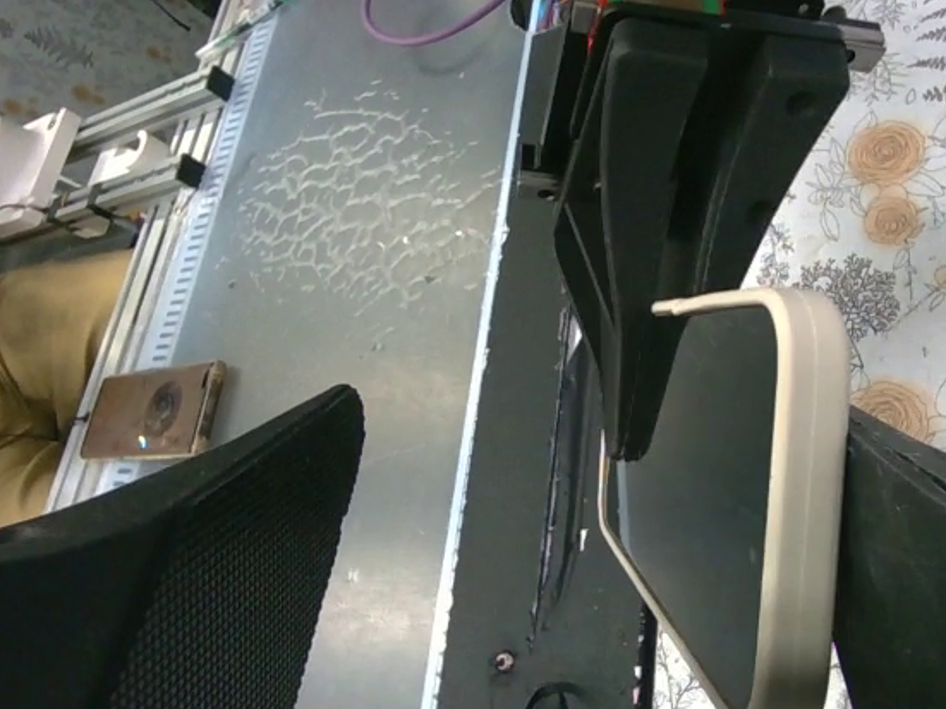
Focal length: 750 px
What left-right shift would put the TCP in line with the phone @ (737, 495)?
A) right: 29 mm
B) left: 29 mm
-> A
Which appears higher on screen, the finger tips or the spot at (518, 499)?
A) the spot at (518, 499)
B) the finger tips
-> B
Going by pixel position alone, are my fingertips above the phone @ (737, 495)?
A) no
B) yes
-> B
